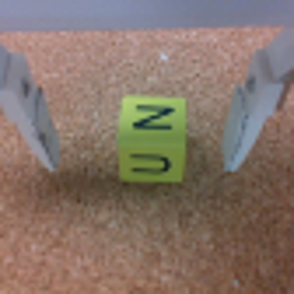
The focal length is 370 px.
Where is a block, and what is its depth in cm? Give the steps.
Position in the image: (152, 138)
Endpoints: (150, 96), (150, 180)
Apparent size = 180 - 96 = 84 px
Actual size ≈ 4.5 cm
Depth = focal length × actual size / apparent size = 370 × 4.5 / 84 = 19.8 cm
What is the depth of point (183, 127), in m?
0.18
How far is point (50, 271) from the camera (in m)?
0.18
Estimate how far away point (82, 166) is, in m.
0.22
